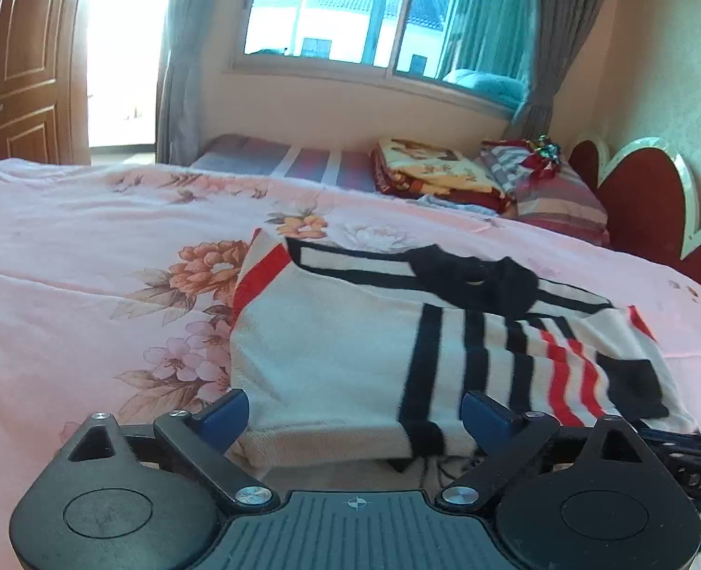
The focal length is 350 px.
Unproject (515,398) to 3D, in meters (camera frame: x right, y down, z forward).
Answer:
(0.112, 0.076, 0.213)

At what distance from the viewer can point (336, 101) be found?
1660 millimetres

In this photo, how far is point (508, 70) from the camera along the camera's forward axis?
6.293 ft

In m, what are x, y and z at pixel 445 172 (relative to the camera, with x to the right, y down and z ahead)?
(0.367, -0.444, 1.301)

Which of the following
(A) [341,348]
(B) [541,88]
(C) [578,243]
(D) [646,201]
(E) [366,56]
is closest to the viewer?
(A) [341,348]

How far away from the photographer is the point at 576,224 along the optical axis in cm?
121.9

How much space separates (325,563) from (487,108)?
2.089 meters

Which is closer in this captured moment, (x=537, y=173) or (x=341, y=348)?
(x=341, y=348)

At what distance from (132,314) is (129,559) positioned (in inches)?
9.96

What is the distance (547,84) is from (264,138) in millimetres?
1582

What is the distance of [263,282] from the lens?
0.267 metres

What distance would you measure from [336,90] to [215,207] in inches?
60.53

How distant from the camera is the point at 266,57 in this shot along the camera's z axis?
154.2 centimetres

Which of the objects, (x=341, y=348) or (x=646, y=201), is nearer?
(x=341, y=348)

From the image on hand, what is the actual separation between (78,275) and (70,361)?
0.112 meters

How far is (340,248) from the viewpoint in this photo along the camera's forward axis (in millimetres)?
344

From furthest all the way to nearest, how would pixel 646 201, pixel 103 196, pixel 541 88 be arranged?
pixel 541 88, pixel 646 201, pixel 103 196

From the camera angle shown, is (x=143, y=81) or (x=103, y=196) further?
(x=143, y=81)

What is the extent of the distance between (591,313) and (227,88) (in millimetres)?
1903

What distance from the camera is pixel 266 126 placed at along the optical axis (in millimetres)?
1713

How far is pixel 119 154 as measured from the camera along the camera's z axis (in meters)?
2.644

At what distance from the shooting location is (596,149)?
1.485m

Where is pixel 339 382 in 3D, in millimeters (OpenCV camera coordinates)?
(-7, 58, 207)
